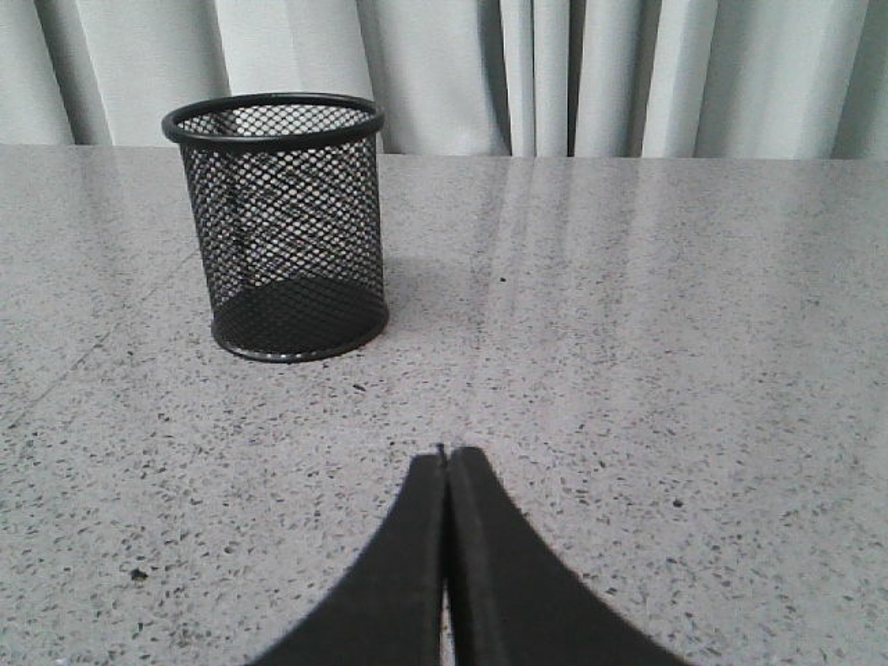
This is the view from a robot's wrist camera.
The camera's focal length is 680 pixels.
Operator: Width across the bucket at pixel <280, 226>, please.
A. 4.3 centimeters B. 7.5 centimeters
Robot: B
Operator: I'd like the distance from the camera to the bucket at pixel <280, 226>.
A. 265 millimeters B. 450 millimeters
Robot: A
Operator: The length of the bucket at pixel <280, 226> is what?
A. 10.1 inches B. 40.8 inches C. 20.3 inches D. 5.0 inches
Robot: D
